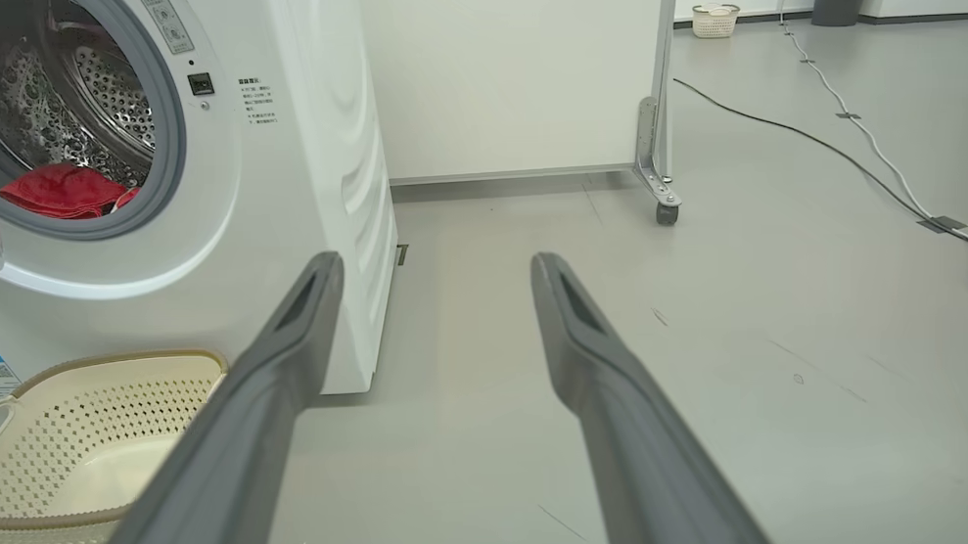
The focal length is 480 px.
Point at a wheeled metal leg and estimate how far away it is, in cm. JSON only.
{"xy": [646, 136], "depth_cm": 105.7}
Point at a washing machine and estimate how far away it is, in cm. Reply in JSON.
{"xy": [115, 14], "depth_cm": 43.0}
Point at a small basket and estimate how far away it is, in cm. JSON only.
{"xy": [41, 495], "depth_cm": 57.7}
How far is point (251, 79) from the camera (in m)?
0.445
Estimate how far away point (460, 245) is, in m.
1.040
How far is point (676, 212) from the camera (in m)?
0.970
